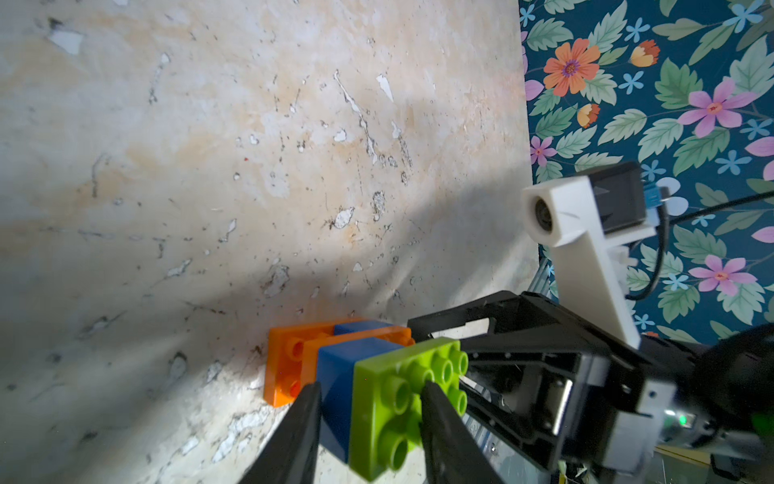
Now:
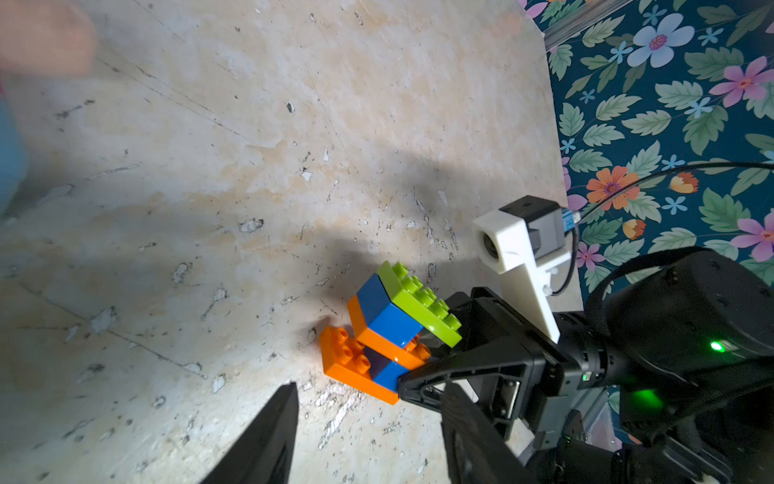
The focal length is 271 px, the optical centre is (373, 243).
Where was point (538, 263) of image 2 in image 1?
moved
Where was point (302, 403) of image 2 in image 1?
[197, 465]
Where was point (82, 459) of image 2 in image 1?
out of view
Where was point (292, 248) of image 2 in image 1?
[91, 212]
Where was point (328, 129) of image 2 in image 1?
out of view
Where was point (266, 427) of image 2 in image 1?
on the gripper
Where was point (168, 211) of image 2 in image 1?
out of view
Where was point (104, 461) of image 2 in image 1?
out of view
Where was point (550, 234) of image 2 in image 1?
moved
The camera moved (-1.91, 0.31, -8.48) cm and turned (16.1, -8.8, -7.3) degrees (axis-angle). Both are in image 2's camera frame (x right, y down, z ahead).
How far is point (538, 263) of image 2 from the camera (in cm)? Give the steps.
Match in image 1: it moved, so can't triangulate
Depth by eye ≈ 16.8 cm
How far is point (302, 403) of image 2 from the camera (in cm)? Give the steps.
Match in image 1: (197, 465)
Lens distortion: small, but non-square pixels can throw off triangulation
Depth by eye ≈ 17.4 cm
